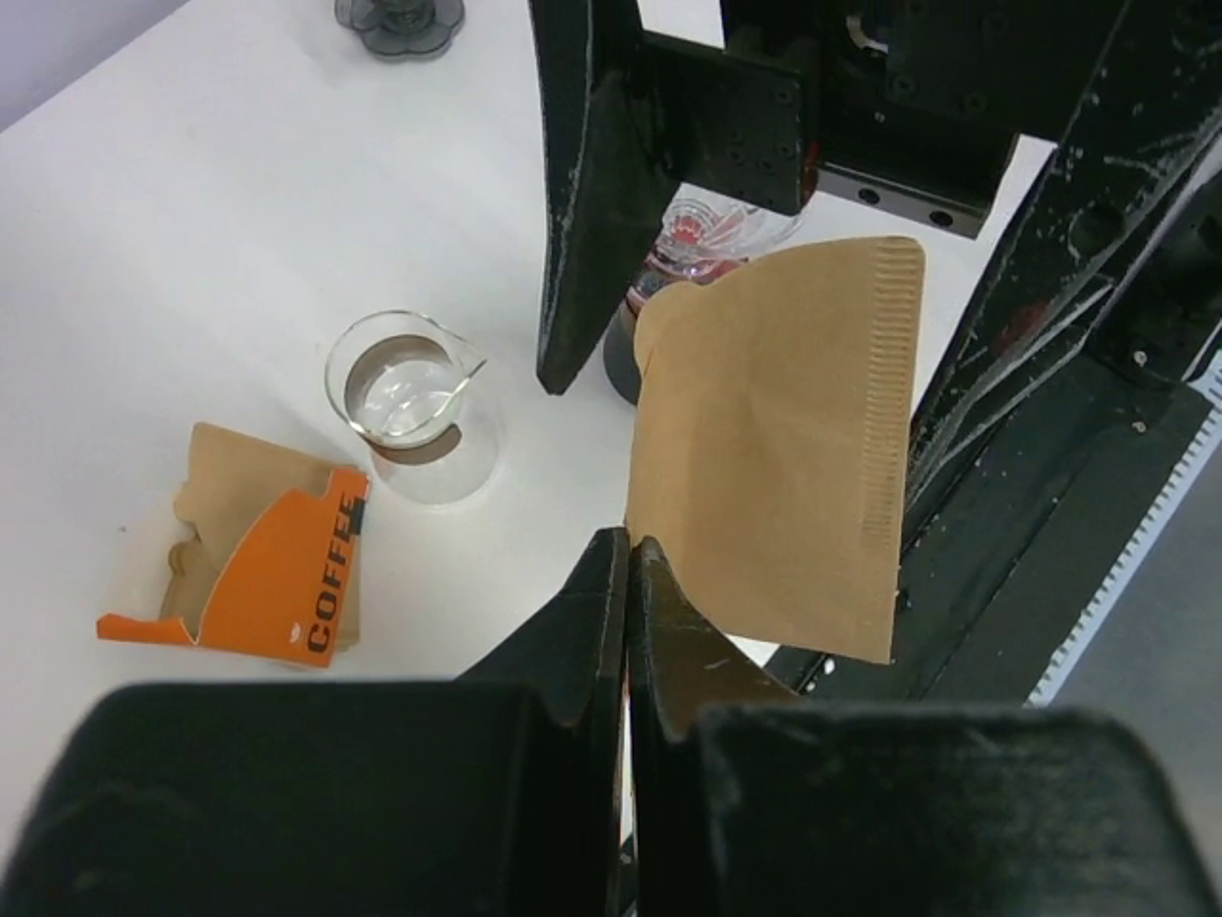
Measure the width of the paper @ column 770, row 447 from the image. Round it.
To grasp the paper @ column 770, row 447, the gripper must open about 2 inches.
So how far away from us is the orange filter box in this picture? Round it.
The orange filter box is at a depth of 16 inches.
Need depth of the paper @ column 770, row 447 from the camera. Round it.
The camera depth at the paper @ column 770, row 447 is 6 inches.
